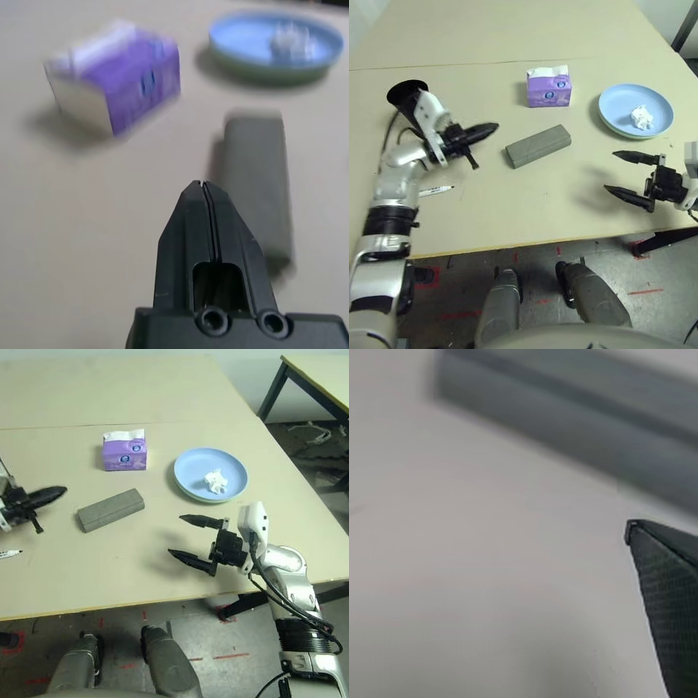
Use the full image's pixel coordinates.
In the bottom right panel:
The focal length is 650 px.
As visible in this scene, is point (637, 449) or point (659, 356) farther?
point (659, 356)

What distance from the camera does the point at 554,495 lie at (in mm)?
287

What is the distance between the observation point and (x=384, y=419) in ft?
1.05

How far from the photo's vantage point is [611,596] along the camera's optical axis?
247 millimetres

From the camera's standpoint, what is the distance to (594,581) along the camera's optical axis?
0.25 meters

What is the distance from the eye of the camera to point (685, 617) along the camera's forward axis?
0.11 metres

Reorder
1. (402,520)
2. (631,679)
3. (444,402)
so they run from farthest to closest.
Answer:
1. (444,402)
2. (402,520)
3. (631,679)

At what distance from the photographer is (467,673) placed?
21.5 centimetres

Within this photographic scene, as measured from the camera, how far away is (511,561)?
255mm

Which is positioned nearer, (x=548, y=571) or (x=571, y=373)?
(x=548, y=571)

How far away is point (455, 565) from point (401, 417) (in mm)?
107

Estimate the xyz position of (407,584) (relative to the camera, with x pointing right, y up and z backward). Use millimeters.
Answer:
(-43, -23, -241)

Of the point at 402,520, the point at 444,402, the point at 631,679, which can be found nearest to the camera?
the point at 631,679

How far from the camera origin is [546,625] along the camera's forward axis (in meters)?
0.23

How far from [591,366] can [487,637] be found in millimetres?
149

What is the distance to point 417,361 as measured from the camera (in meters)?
0.37

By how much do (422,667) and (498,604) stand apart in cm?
3.9

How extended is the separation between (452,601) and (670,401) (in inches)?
5.20

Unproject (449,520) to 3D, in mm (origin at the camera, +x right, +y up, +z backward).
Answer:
(-31, 1, -270)

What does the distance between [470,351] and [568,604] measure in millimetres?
142

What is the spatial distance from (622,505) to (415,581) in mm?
96

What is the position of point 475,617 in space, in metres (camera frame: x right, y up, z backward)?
(-0.017, -0.034, -0.233)
